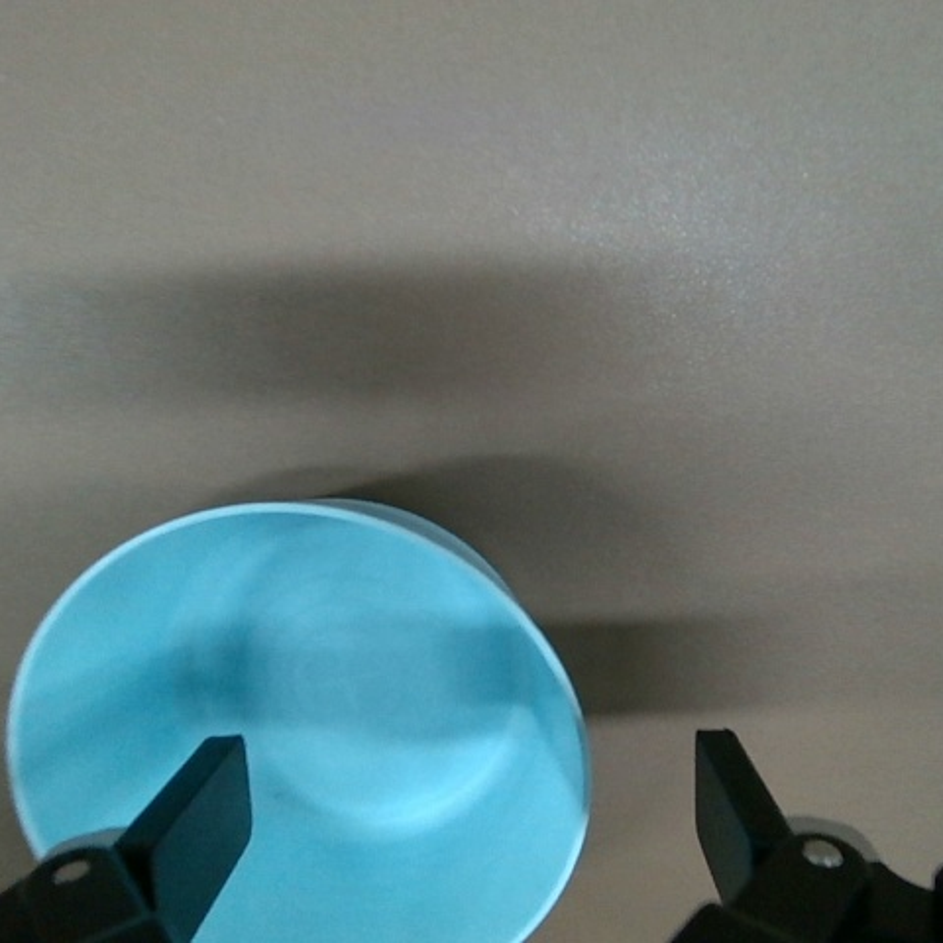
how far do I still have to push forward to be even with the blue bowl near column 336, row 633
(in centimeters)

3.4

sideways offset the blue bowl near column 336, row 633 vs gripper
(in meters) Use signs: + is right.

-0.037

